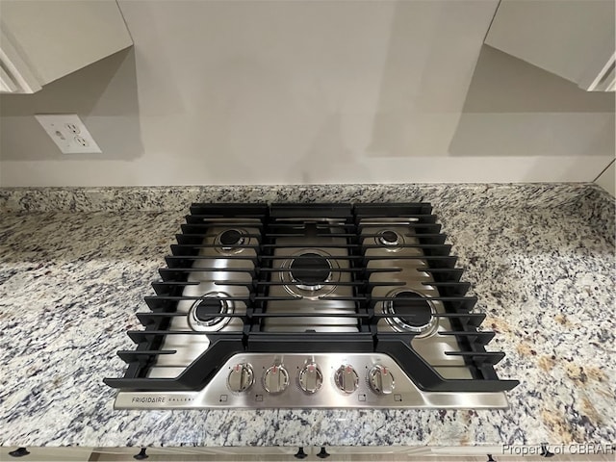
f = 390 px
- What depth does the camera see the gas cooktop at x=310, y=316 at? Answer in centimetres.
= 73.3
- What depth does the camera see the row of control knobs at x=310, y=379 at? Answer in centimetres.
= 68.4
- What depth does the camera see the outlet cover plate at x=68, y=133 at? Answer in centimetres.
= 91.7
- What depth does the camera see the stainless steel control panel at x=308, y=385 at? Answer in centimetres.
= 67.7
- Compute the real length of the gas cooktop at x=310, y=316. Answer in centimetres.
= 67.4
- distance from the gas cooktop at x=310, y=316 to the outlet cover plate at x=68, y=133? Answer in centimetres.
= 70.6
